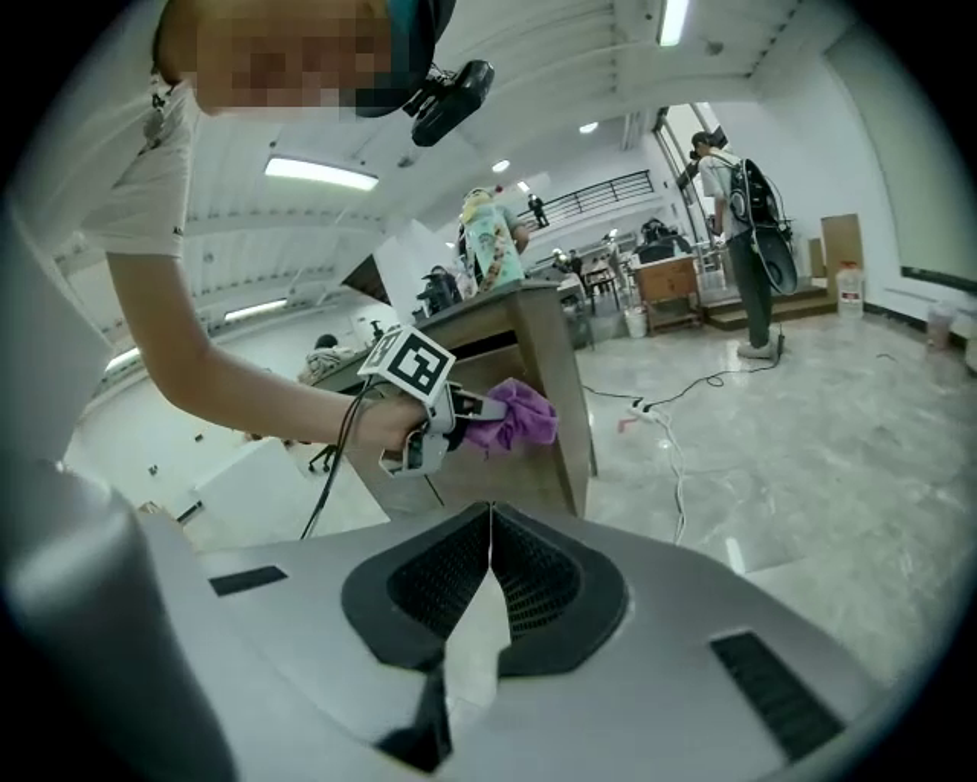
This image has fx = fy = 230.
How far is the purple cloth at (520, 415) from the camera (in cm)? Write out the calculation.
True span ≈ 10.1 cm
Edges: (502, 449), (534, 392)
Span in pixels = sqrt((534 - 502)^2 + (449 - 392)^2) = 65 px
Distance from the camera = focal length * true span / span in pixels = 230 * 10.1 / 65 = 35.7 cm
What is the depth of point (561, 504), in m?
0.444
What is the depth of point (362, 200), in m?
2.355
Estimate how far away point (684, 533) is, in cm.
49.0
